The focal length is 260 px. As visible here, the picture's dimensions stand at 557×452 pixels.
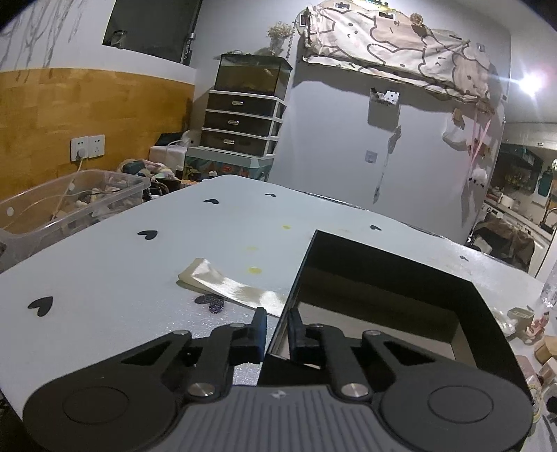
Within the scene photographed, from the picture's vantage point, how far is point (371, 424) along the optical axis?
4.5 centimetres

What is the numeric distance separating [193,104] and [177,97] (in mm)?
148

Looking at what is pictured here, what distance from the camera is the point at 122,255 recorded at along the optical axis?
272 mm

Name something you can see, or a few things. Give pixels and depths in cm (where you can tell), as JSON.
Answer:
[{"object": "open black box", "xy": [393, 271], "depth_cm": 26.4}, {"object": "clear plastic bin", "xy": [66, 208]}]

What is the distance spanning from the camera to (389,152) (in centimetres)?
112.9

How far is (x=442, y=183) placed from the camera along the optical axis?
3.596 feet

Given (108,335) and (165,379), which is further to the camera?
(108,335)

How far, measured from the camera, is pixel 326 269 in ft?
0.92

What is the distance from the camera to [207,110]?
1049mm

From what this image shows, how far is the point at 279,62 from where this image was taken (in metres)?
0.92

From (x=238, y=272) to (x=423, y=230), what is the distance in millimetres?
571

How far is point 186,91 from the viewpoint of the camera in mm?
1169

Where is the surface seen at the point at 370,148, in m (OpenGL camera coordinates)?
(0.457, 0.522, -1.148)

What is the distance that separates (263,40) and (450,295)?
1.42m

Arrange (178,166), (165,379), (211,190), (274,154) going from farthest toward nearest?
(274,154) > (178,166) > (211,190) > (165,379)

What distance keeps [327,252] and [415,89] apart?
121.0cm

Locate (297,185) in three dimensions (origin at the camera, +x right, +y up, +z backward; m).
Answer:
(0.103, 0.355, -1.320)

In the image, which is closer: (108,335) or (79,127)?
(108,335)
